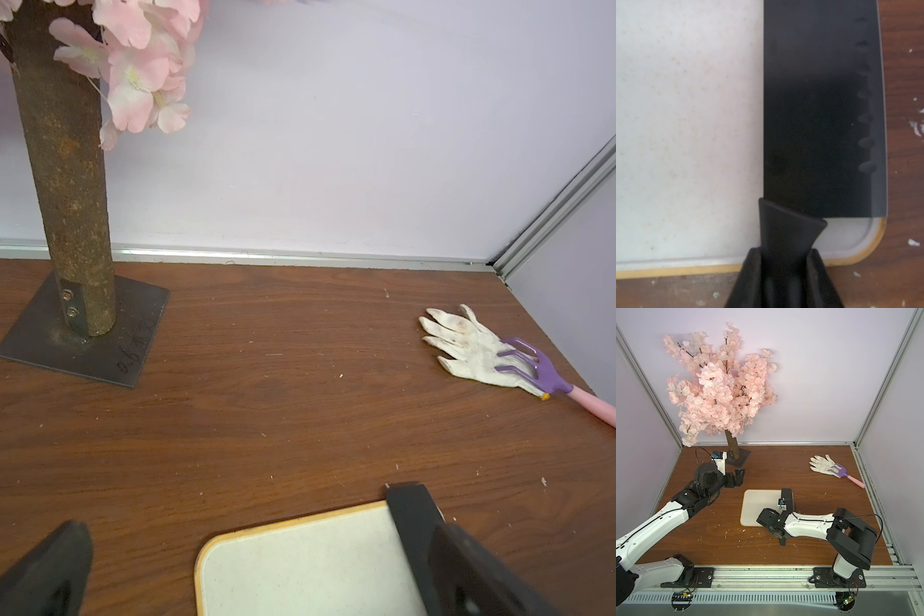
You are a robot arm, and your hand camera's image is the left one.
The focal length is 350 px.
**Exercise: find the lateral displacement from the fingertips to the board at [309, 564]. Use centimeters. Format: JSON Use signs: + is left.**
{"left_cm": -4.4}

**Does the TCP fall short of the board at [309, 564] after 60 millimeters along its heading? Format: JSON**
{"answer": true}

